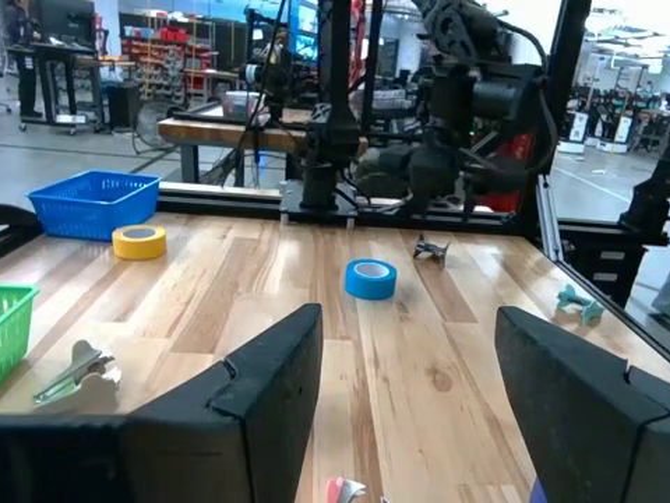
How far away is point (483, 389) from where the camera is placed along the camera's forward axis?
1.276 feet

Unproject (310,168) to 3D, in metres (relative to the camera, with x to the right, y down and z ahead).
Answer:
(-0.038, -0.134, 0.738)

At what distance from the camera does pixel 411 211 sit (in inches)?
31.31

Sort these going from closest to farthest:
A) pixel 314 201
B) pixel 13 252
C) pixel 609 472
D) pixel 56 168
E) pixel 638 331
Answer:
pixel 609 472 → pixel 638 331 → pixel 13 252 → pixel 314 201 → pixel 56 168

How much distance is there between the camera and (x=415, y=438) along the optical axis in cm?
33.3

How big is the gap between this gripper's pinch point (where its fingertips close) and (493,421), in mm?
292

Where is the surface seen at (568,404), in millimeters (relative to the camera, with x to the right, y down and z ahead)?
(39, 26, 72)

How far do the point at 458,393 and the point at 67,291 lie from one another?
413 mm

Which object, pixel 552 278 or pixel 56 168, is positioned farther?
pixel 56 168

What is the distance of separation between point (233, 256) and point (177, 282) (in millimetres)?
97

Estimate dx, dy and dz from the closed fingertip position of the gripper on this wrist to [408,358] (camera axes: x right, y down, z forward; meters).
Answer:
(0.051, 0.082, 0.317)

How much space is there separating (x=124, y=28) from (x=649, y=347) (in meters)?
4.280

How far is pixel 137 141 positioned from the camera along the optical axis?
12.883ft

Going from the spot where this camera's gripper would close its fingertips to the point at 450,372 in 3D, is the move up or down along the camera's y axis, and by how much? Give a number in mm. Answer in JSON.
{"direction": "down", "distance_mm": 92}

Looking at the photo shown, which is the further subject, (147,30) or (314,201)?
(147,30)

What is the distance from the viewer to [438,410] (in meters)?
0.362

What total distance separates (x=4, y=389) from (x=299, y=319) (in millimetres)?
365

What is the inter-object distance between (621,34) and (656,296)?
2513mm

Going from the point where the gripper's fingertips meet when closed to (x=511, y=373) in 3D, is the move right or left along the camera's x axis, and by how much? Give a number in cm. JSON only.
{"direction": "right", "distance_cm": 1.9}

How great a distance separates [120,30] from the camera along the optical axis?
12.350ft

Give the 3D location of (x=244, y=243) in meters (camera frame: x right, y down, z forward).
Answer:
(-0.128, -0.011, 0.662)

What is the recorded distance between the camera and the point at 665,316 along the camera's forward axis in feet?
6.145

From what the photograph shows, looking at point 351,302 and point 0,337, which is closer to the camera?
point 0,337

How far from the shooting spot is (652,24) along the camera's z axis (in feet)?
10.769

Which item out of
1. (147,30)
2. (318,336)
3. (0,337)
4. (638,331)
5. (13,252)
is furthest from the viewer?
(147,30)

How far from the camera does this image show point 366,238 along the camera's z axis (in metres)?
0.721

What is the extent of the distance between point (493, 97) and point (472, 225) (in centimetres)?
33.6
